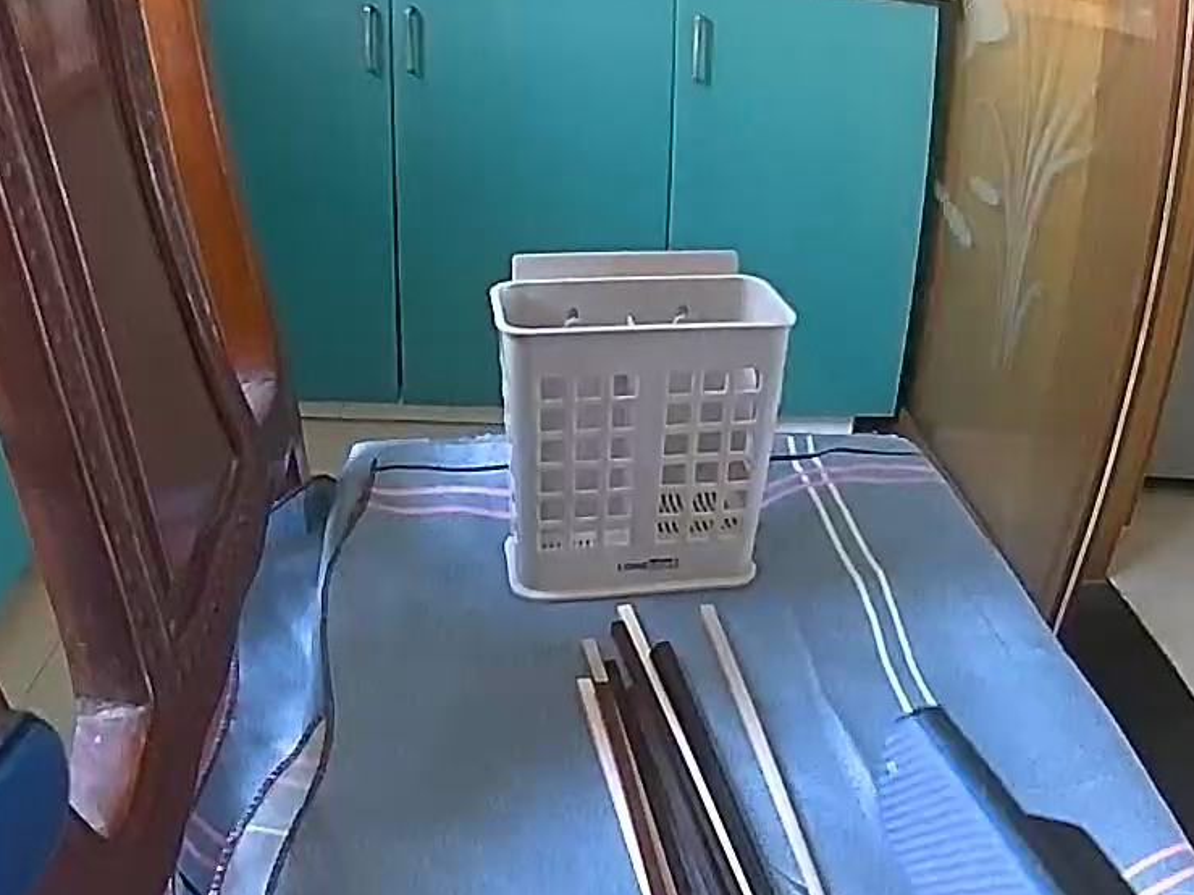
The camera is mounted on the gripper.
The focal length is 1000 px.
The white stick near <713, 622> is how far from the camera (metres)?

0.499 m.

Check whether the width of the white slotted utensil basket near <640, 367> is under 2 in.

No.

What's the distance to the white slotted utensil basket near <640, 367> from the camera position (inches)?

18.6 in.

